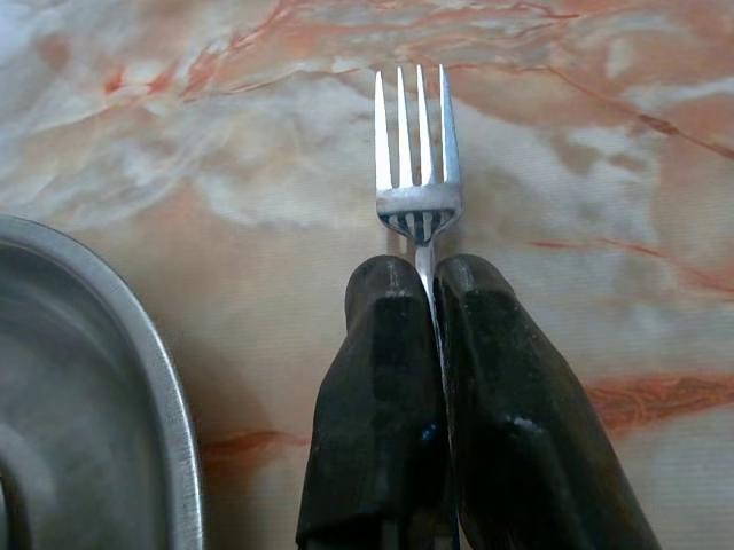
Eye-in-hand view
> Estimate the distance between the camera and the silver fork at 419,199.
Options: 13.0 centimeters | 8.2 centimeters
13.0 centimeters
> Is it more than 11 centimeters from the camera to point 512,312?
Options: No | Yes
No
> point 189,343 further from lens than point 18,65
Options: Yes | No
No
> Find the distance between point 437,179 and the camera.
Options: 27.7 centimeters | 13.4 centimeters
13.4 centimeters
> Point 390,54 is how far from the camera?
Options: 100.3 centimeters | 18.0 centimeters | 31.9 centimeters | 56.6 centimeters
18.0 centimeters
> distance camera point 180,260
Options: 14.6 centimeters | 9.6 centimeters | 6.3 centimeters | 4.1 centimeters
14.6 centimeters
> Find the distance between point 532,215 and the camera.
Options: 9.3 centimeters | 13.2 centimeters
13.2 centimeters
